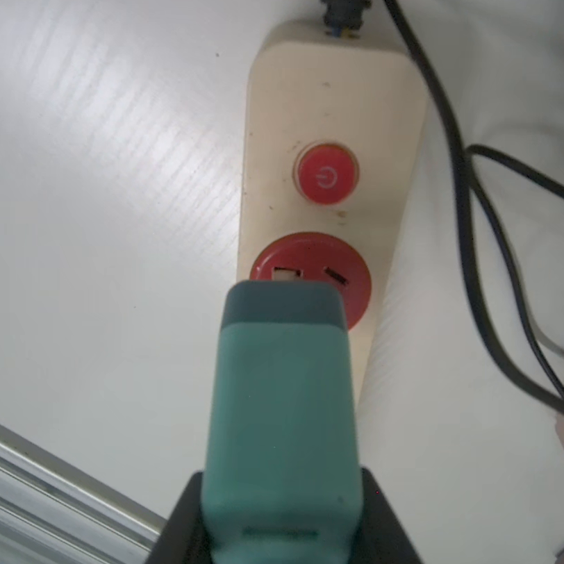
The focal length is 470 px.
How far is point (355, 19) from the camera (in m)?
0.12
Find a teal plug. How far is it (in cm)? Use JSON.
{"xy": [278, 401], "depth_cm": 7.8}
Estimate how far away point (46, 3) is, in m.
0.14
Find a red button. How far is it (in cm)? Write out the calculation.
Position in the image: (328, 173)
Edge pixels: (293, 173), (359, 173)
Span in the image = 359 - 293 = 66 px
True span ≈ 1.7 cm
Depth = focal length · true span / span in the image = 470 · 1.7 / 66 = 12.1 cm
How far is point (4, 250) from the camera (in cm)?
18.1
